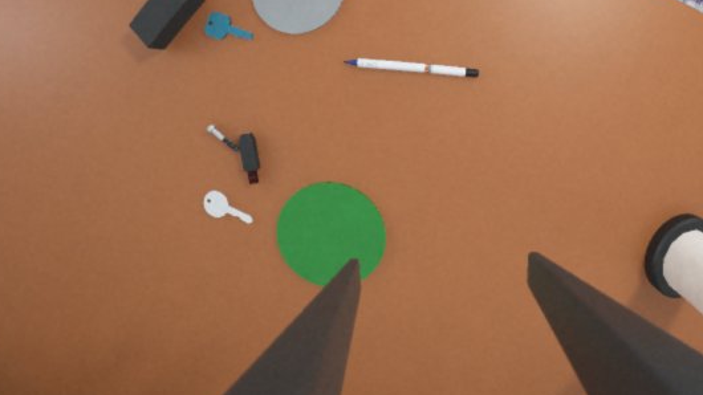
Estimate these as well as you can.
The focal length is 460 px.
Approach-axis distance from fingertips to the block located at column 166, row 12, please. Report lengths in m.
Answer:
~0.230m
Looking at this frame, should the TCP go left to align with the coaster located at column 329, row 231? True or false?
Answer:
true
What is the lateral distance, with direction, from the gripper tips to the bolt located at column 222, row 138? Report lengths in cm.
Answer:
17.9cm left
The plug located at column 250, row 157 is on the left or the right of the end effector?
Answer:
left
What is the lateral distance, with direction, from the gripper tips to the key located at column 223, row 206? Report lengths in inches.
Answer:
7.3in left
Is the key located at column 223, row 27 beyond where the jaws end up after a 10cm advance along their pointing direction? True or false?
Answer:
true
